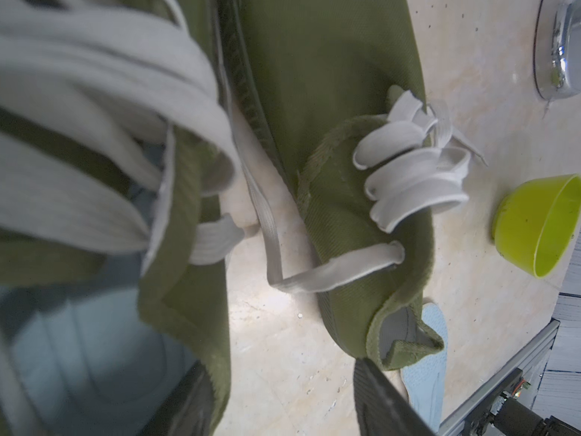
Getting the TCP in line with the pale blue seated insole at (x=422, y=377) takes 18.4 centimetres right and 21.6 centimetres down.
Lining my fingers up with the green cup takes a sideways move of 26.8 centimetres right.
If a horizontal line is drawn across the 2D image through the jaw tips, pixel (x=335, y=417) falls below it.
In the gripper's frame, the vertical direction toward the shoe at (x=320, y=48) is up.
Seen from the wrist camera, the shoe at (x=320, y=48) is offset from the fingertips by 1.8 centimetres right.
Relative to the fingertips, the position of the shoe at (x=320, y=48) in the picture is higher.
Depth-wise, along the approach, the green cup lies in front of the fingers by 17.0 centimetres.
